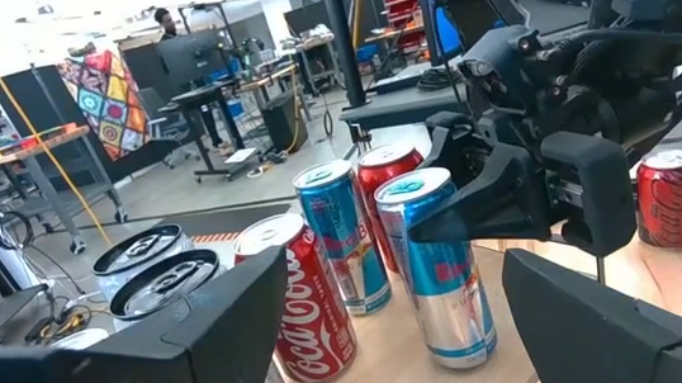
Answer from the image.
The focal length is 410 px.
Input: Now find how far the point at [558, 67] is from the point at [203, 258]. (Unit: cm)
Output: The distance is about 22.7 cm.
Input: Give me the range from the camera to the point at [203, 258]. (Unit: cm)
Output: Looks like 21.4 cm.
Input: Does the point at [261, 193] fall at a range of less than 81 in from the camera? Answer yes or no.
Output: no
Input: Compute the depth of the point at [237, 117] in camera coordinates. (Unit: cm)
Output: Maybe 487.1 cm.
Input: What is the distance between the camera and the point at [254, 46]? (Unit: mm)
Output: About 4832 mm from the camera.
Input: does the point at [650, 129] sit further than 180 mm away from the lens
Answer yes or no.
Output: yes
